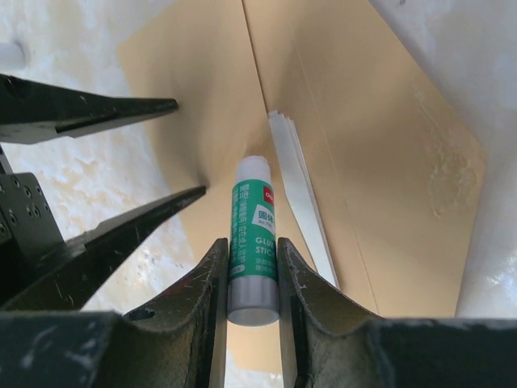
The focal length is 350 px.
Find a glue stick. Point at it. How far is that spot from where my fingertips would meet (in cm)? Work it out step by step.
Where the fingertips would meet: at (255, 244), depth ≈ 14.9 cm
Glue stick: at (258, 225), depth ≈ 14.3 cm
Forward = object depth - fingertip depth = 14.3 - 14.9 = -0.6 cm
Right of the fingertips ≈ 0.1 cm
Down from the fingertips ≈ -0.8 cm
Distance = √(forward² + right² + down²) = √((-0.6)² + 0.1² + (-0.8)²) = 1.0 cm
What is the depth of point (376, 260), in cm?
16.3
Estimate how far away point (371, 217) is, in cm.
15.8
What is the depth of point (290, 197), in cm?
17.6
